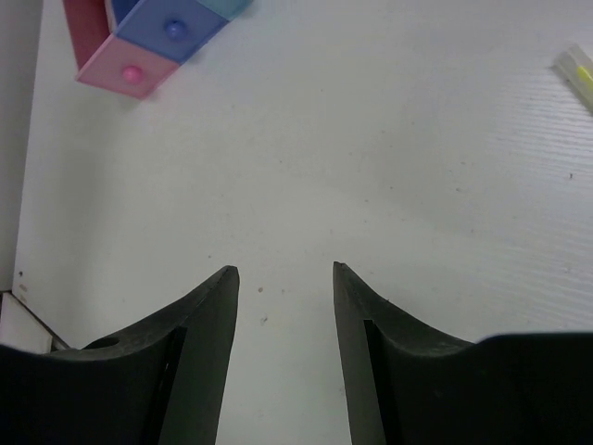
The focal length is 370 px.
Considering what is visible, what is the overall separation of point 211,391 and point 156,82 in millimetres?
386

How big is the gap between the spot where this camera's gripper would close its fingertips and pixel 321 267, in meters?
0.149

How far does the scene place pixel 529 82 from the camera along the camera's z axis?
0.216m

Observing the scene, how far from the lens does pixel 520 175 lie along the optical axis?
8.62 inches

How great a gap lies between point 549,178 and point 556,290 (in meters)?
0.065

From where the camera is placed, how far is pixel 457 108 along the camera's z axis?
0.783 ft

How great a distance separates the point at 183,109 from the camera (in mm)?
387

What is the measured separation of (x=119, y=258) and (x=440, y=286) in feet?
1.247

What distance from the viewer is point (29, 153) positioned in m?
0.604

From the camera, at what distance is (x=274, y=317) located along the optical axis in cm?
32.1

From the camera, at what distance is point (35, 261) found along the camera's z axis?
0.587 metres

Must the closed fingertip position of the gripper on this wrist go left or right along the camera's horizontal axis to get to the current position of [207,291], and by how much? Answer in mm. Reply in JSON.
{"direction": "left", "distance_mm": 22}

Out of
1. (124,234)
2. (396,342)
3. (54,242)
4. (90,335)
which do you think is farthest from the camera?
(54,242)

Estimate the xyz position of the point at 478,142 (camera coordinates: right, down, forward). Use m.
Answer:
(0.115, -0.053, 0.232)

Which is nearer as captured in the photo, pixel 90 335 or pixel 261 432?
pixel 261 432

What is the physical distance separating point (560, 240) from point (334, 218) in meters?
0.147

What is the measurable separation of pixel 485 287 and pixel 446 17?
0.180m

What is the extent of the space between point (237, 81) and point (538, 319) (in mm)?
306

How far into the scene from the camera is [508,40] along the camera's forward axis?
22.2 cm

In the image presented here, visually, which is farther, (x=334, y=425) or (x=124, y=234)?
(x=124, y=234)

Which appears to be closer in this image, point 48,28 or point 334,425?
point 334,425

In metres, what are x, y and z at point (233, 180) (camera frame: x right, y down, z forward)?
(-0.061, -0.042, 0.347)

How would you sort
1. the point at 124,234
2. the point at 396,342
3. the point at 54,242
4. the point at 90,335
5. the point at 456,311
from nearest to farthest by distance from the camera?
the point at 396,342, the point at 456,311, the point at 124,234, the point at 90,335, the point at 54,242

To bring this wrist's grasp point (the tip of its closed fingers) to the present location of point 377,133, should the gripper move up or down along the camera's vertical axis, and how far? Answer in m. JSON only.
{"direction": "up", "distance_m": 0.086}

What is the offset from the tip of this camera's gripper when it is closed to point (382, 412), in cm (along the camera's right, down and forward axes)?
(2.0, 1.4, -8.4)

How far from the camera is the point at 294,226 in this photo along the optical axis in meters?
0.310

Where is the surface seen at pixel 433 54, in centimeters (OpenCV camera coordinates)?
(9.2, -11.6, 24.7)
